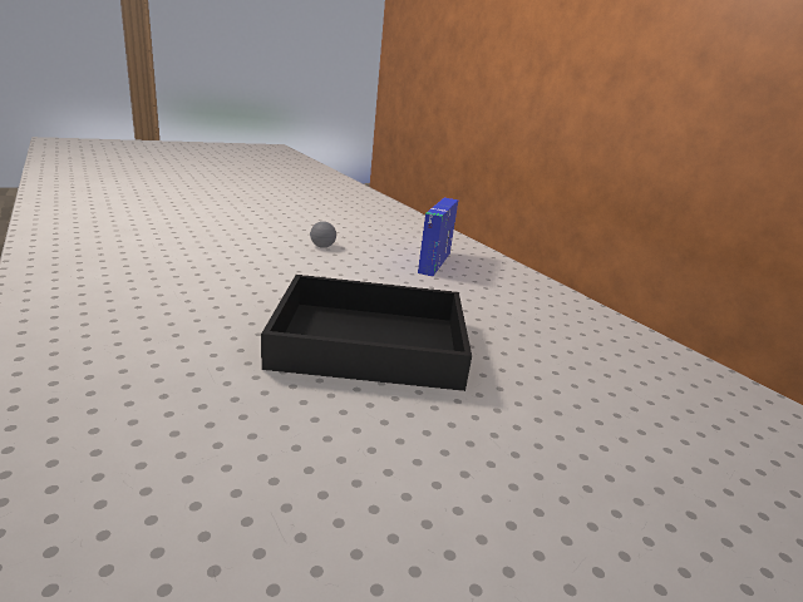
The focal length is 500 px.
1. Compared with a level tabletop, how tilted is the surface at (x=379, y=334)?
Approx. 0 degrees.
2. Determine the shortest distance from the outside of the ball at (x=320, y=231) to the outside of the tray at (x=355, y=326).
Approx. 8.0 inches.
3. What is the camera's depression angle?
Approx. 24 degrees.
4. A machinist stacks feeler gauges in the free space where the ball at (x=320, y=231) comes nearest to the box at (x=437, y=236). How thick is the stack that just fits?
Approx. 5.9 inches.
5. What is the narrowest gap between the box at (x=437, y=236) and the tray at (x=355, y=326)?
Approx. 5.7 inches.
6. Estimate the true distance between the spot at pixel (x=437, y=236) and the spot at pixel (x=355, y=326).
Approx. 8.8 inches.
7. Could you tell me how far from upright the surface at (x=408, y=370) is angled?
Approx. 0 degrees.
